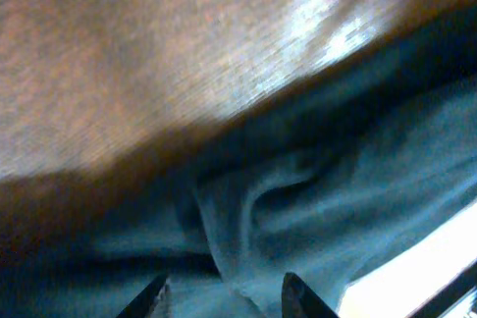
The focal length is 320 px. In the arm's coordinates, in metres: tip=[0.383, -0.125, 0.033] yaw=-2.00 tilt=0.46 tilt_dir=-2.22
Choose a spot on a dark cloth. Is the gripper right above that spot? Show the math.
Dark cloth: pixel (325, 186)
Going straight down, the gripper lands at: (179, 209)
Error right in the image: about 0.071 m
Error up in the image: about -0.005 m (measured in the arm's xy plane; from this camera angle, the point appears above the landing spot)
Image right, in the arm's axes = (cos(yaw), sin(yaw)) = (cos(-2.00), sin(-2.00)) = (-0.416, -0.909)
Image up, in the arm's axes = (-sin(yaw), cos(yaw)) = (0.909, -0.416)
Move = error right * image right + error up * image up = 0.071 * (-0.416, -0.909) + (-0.005) * (0.909, -0.416) = (-0.034, -0.062) m
Goal = tip + move = (0.383, -0.125) + (-0.034, -0.062) = (0.349, -0.187) m
Distance to move = sqrt((-0.034)^2 + (-0.062)^2) = 0.071 m
Lined up (within 0.02 m)? 0.071 >= 0.02, so no
